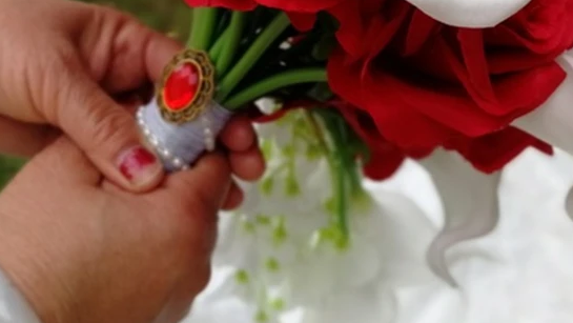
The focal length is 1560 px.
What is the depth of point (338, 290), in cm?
65.5
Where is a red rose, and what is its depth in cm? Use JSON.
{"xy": [469, 62], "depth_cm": 46.6}
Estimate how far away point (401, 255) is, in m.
0.693
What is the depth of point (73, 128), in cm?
57.5
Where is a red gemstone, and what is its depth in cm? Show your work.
Position in the image: (182, 85)
Endpoints: (170, 109), (193, 63)
Span in the image = √((193 − 170)² + (109 − 63)²) = 51 px
Actual span ≈ 1.8 cm
Distance = focal length × actual span ÷ span in the image = 1560 × 1.8 ÷ 51 = 55.1 cm
